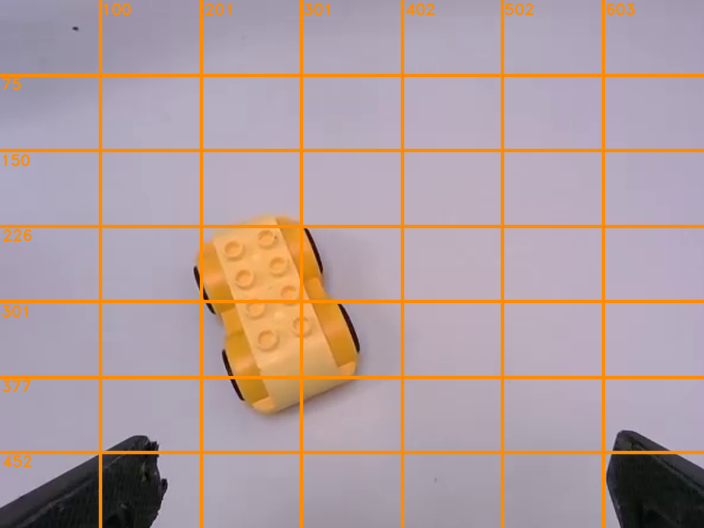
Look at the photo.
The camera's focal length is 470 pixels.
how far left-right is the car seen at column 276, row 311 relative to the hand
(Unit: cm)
4.8 centimeters left, more or less.

